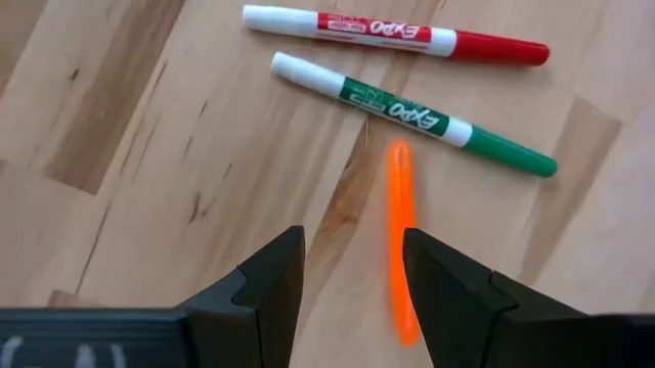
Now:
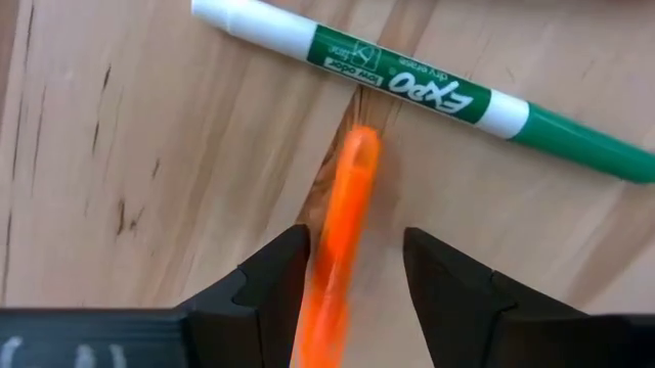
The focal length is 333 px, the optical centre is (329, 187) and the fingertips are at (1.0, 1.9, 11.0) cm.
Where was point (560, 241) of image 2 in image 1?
[507, 227]
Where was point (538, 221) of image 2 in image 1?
[489, 210]
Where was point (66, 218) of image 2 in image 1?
[153, 209]
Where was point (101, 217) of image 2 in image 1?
[179, 208]
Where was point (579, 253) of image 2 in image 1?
[522, 236]
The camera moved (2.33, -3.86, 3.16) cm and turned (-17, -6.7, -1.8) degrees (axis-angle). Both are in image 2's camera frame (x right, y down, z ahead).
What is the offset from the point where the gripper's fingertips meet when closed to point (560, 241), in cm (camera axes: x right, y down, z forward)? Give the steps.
Match in image 1: (507, 227)
Lens distortion: small
Corrected for the turn = (507, 227) rotated by (17, 6.7, 1.8) degrees = (562, 133)
Shift in y = 133 − 241 = -108 px
Pixels from centre = 133 − 187 = -54 px
Depth = (focal length × move down − pixels from centre × move ahead) ÷ shift = (333 × (-3.86) − (-54) × 3.16) ÷ (-108) = (-1285.38 − (-170.64)) ÷ (-108) = -1114.74 ÷ (-108) = 10.3 cm
Right of the camera = (x − centre x) × depth ÷ focal length = (560 − 329) × 10.3 ÷ 333 = 7.1 cm
Down from the camera = (y − centre y) × depth ÷ focal length = (241 − 187) × 10.3 ÷ 333 = 1.7 cm
From the fingertips = (right, down, depth) − fingertips = (7.1, 1.7, 10.3) − (1.0, 1.9, 11.0) = (6.1, -0.2, -0.7) cm
Would the fingertips close on that exact spot? no
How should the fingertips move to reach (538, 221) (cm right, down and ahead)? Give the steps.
Match in image 1: (489, 210)
Lens distortion: small
Corrected for the turn = (489, 210) rotated by (17, 6.7, 1.8) degrees = (545, 114)
Shift in y = 114 − 221 = -107 px
Pixels from centre = 114 − 187 = -73 px
Depth = (focal length × move down − pixels from centre × move ahead) ÷ shift = (333 × (-3.86) − (-73) × 3.16) ÷ (-107) = (-1285.38 − (-230.68)) ÷ (-107) = -1054.7 ÷ (-107) = 9.9 cm
Right of the camera = (x − centre x) × depth ÷ focal length = (538 − 329) × 9.9 ÷ 333 = 6.2 cm
Down from the camera = (y − centre y) × depth ÷ focal length = (221 − 187) × 9.9 ÷ 333 = 1.0 cm
From the fingertips = (right, down, depth) − fingertips = (6.2, 1.0, 9.9) − (1.0, 1.9, 11.0) = (5.2, -0.9, -1.1) cm
Would the fingertips close on that exact spot? no
